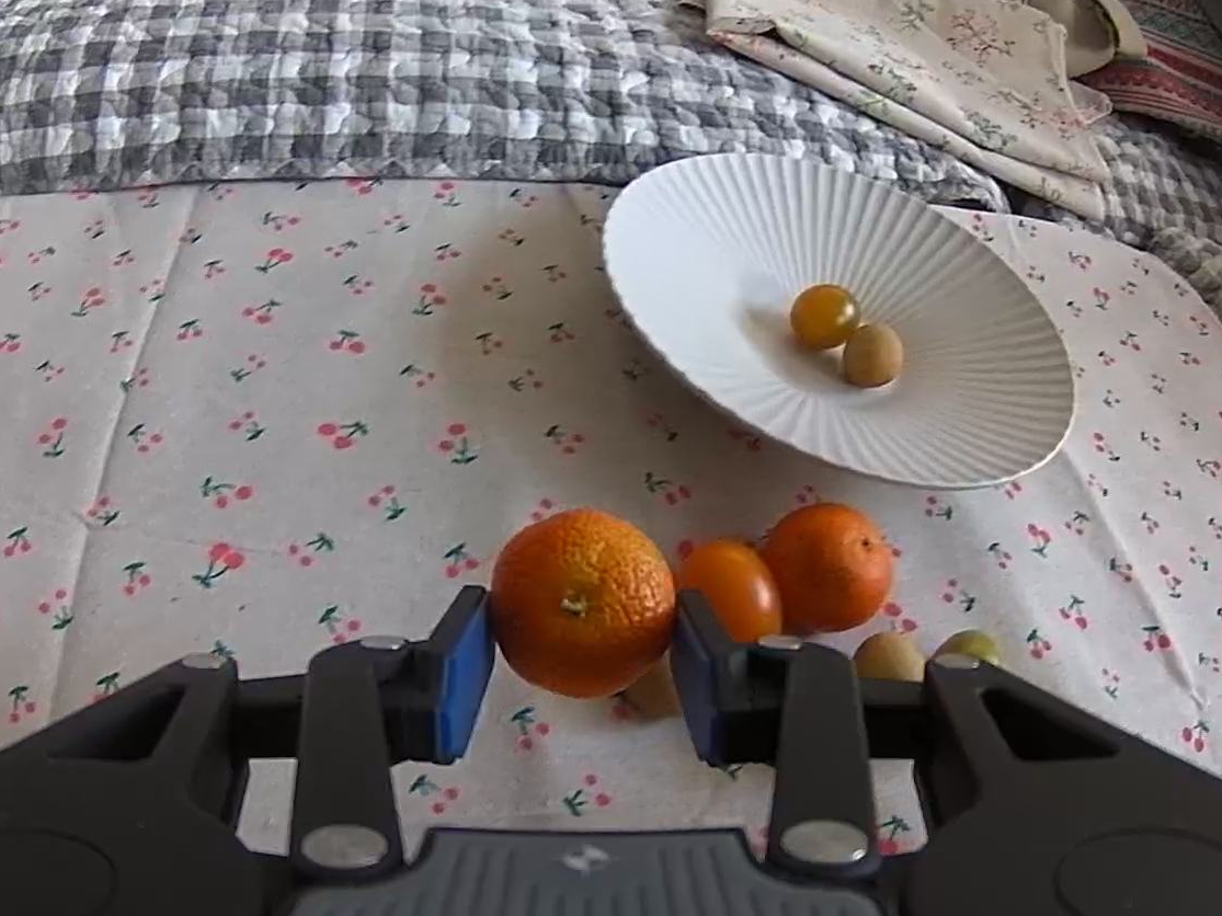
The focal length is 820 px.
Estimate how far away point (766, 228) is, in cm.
38.3
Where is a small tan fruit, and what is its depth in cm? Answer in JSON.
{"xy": [870, 353], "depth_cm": 32.9}
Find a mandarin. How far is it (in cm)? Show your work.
Location: (579, 585)
Edge pixels: (581, 510), (581, 697)
Size in the image = 697 - 510 = 187 px
Actual size ≈ 3.4 cm
Depth = focal length × actual size / size in the image = 820 × 3.4 / 187 = 14.9 cm
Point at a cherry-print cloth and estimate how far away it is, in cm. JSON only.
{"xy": [98, 436], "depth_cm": 26.4}
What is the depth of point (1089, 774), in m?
0.062
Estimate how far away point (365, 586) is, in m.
0.244
